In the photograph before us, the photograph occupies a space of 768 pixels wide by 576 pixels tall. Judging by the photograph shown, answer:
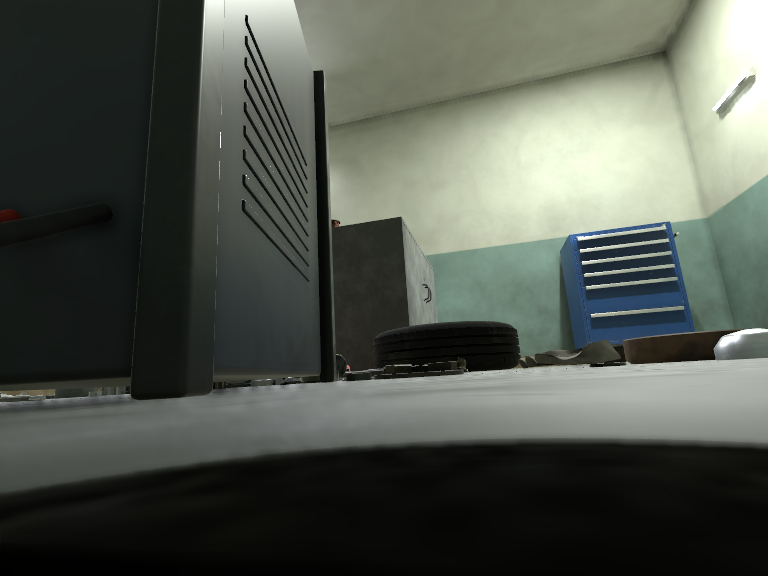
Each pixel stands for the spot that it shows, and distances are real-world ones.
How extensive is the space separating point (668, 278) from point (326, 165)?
3.081m

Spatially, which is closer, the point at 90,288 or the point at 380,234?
the point at 90,288

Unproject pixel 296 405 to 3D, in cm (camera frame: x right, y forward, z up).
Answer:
(-1.2, 5.3, -1.5)

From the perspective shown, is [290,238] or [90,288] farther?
[290,238]

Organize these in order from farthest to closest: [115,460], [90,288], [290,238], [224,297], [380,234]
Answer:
1. [380,234]
2. [290,238]
3. [224,297]
4. [90,288]
5. [115,460]

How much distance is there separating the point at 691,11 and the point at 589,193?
1512 mm

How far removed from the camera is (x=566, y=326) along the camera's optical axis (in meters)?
3.371

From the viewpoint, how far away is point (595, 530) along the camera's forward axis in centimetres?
13.0

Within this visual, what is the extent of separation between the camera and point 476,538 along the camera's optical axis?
13.0cm

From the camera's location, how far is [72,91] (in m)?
0.166

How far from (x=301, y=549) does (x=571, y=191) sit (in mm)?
3955

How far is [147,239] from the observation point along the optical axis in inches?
5.77

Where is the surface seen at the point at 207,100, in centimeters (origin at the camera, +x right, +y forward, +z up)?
(-7.4, 16.8, 7.8)

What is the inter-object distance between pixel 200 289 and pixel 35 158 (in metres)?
0.087

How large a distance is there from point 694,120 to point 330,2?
303.5 centimetres

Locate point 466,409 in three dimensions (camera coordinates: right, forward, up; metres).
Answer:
(0.007, 0.033, -0.010)

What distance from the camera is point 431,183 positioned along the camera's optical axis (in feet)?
12.930

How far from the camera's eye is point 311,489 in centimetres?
20.1

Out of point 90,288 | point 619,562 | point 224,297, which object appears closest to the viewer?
point 619,562

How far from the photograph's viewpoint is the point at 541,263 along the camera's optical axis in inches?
138.67

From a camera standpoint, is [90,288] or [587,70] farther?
[587,70]

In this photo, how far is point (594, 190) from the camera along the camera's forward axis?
3.524 meters

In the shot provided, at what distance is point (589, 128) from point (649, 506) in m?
4.201
